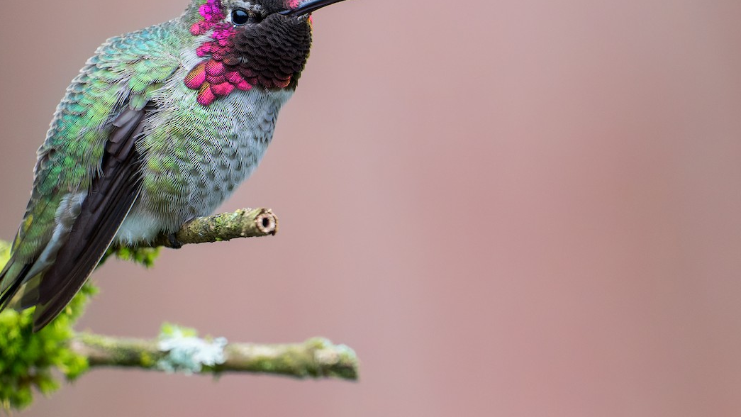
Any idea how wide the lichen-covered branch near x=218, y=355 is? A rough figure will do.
5 millimeters.
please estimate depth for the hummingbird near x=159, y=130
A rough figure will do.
201 millimeters.
